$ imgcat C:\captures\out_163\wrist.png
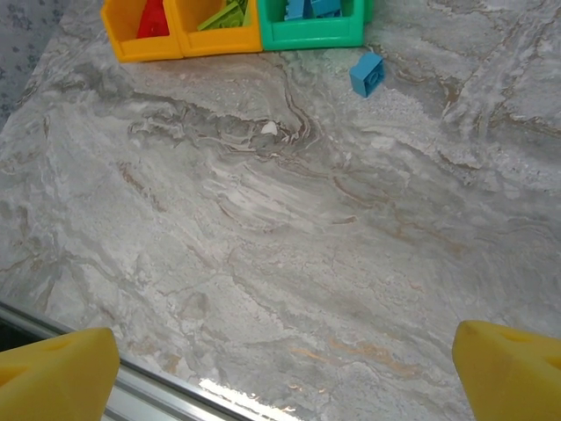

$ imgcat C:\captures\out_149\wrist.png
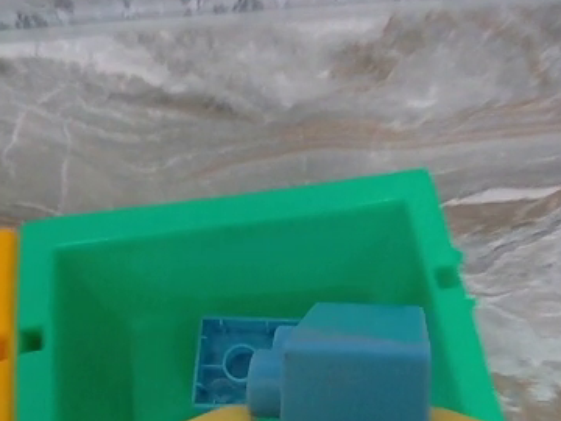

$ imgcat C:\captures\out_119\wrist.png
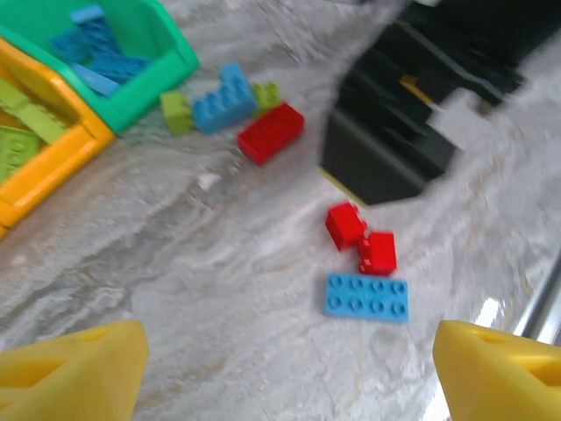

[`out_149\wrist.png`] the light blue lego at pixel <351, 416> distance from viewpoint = 7.9 cm
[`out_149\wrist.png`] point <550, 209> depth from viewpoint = 25.9 cm
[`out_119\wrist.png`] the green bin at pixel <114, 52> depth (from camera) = 38.7 cm
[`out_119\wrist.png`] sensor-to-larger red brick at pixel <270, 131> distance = 33.5 cm
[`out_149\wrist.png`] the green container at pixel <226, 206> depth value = 17.8 cm
